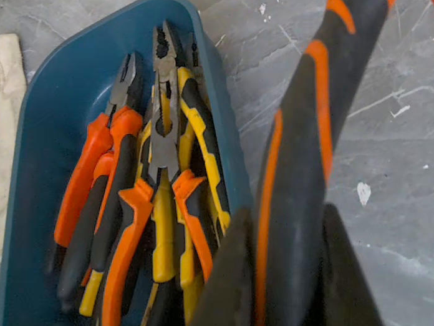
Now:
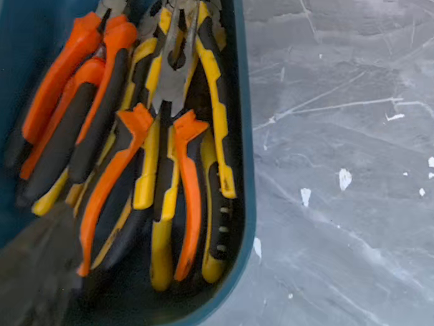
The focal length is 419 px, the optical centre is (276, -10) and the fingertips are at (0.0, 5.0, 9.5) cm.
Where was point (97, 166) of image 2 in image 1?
[113, 249]
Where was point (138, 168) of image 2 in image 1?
[151, 240]
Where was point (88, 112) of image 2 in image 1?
[101, 202]
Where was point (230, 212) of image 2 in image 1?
[241, 259]
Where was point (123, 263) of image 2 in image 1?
out of view
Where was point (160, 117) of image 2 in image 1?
[163, 186]
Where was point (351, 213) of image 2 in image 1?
[378, 227]
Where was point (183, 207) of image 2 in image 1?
[198, 266]
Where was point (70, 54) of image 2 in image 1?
[88, 155]
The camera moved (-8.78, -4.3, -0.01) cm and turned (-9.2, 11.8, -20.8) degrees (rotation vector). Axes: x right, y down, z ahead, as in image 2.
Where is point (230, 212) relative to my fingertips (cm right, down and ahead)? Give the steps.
In image 1: (241, 259)
Lens distortion: small
With the camera's turn undone = (241, 259) rotated by (9.2, -11.8, 20.8) degrees = (78, 142)
Disparity in x = 78 - 230 = -152 px
Pixels from centre = 78 - 276 = -198 px
Depth = (focal length * move right - pixels from centre * move ahead) / disparity = (419 * (-8.78) - (-198) * (-0.01)) / (-152) = (-3678.82 - 1.98) / (-152) = -3680.8 / (-152) = 24.2 cm
Right of the camera ≈ -2.7 cm
Down from the camera ≈ 12.0 cm
Offset = (right, down, depth) - fingertips = (-2.7, 12.0, 24.2) - (0.0, 5.0, 9.5) = (-2.7, 7.0, 14.7) cm
Between the fingers? no
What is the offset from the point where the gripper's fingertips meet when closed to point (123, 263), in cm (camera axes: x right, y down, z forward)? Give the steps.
In image 1: out of view, so can't triangulate
Depth by eye ≈ 26.1 cm
Right of the camera ≈ -9.6 cm
Down from the camera ≈ 16.0 cm
Offset = (right, down, depth) - fingertips = (-9.6, 16.0, 26.1) - (0.0, 5.0, 9.5) = (-9.6, 11.0, 16.6) cm
Between the fingers? no
